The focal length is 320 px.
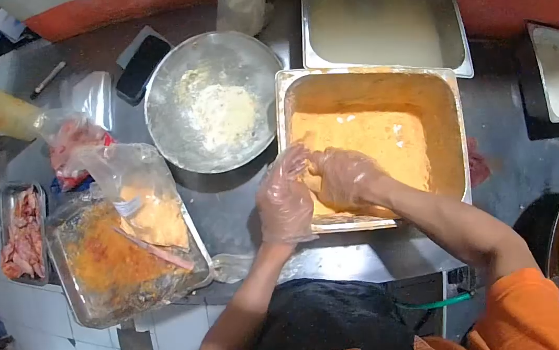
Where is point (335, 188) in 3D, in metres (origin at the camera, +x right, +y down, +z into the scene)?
(0.092, 0.022, 0.524)

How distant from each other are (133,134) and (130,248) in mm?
259

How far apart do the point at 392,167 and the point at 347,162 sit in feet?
0.525

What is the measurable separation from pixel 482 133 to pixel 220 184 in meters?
0.826

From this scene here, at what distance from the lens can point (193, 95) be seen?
0.649 m

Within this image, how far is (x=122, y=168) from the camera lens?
1.678 feet

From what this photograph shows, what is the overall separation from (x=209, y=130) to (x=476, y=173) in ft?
2.688

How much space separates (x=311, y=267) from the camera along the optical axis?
0.626m

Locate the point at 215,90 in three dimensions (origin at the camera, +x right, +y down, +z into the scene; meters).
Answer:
(-0.138, -0.179, 0.658)

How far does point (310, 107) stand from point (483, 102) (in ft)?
2.125

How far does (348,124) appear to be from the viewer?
654 millimetres

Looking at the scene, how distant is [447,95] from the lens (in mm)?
505

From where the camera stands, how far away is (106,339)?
4.610 feet

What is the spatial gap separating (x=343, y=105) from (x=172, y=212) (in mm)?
412

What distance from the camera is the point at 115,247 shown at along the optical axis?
2.121 feet

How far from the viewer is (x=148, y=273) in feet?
2.138

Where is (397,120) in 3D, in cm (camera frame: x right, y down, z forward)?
(25.1, -11.4, 64.1)

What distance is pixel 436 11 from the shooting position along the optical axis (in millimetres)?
580
